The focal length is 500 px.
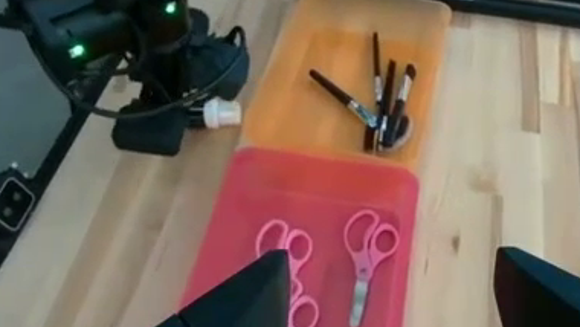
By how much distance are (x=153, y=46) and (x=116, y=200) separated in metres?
0.185

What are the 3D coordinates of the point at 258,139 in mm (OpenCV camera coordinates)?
(-34, -27, 586)

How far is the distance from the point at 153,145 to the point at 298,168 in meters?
0.143

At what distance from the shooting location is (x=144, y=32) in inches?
17.88

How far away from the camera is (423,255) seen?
1.617 feet

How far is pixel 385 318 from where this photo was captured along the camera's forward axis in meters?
0.459

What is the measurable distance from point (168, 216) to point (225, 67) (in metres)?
0.167

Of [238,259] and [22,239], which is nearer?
[238,259]

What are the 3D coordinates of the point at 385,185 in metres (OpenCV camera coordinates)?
(0.098, 0.023, 0.497)

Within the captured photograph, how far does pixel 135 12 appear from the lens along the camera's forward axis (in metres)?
0.442

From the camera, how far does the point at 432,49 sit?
2.135 feet

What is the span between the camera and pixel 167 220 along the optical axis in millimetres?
543

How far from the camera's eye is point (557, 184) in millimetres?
526

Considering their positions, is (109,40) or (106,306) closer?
(109,40)

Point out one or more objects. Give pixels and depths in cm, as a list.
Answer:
- bottle (219, 113): 59.4 cm
- orange tray (284, 89): 62.6 cm

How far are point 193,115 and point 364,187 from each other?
0.209m

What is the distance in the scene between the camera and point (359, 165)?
486mm

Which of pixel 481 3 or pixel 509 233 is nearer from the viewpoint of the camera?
pixel 509 233
